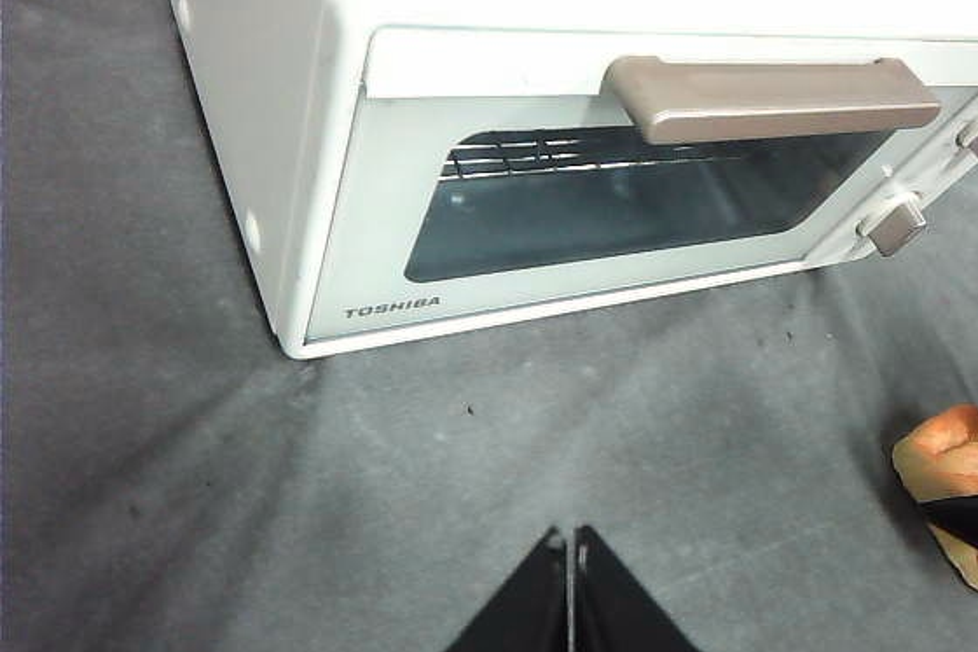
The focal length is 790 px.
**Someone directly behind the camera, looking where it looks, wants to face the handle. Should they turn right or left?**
Right

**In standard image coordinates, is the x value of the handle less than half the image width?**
No

